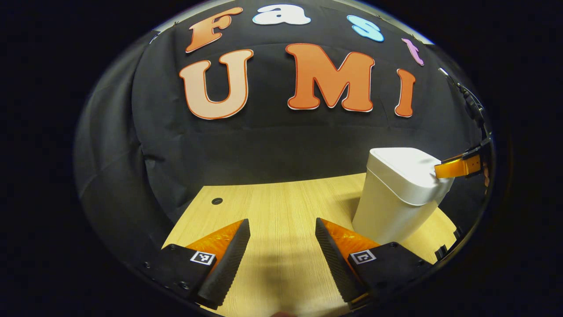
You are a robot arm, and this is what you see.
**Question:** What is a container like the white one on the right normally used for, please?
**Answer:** Holding rubbish or small items.

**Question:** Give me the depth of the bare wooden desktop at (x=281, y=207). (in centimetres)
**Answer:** about 51.2cm

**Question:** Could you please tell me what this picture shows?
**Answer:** A wide-angle view shows a gripper's two fingers over a light wooden table, with a white bin-like container on it and colorful letters on a black cloth behind.

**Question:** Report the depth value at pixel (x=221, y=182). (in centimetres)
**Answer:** about 64.0cm

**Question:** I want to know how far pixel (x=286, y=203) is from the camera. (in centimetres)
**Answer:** about 53.1cm

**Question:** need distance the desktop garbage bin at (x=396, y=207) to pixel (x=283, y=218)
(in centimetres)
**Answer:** about 36.3cm

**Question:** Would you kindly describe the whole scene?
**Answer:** The view is a fisheye image with dark edges, looking over a light wooden surface towards a black cloth backdrop. Large letters spelling "Fast UMI" are fixed to the backdrop, and a white container stands on the right with an orange and black gripper-like part touching it. Two more orange and black gripper fingers reach in from the bottom of the picture.

